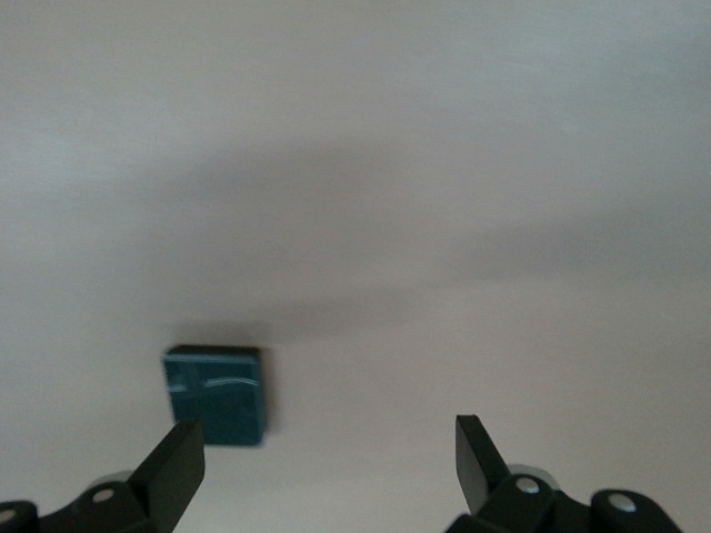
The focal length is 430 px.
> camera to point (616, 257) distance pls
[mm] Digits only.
285
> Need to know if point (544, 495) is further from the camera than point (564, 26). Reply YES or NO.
NO
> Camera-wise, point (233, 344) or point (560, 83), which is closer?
point (560, 83)
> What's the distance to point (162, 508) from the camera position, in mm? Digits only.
117
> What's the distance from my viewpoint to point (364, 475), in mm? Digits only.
360
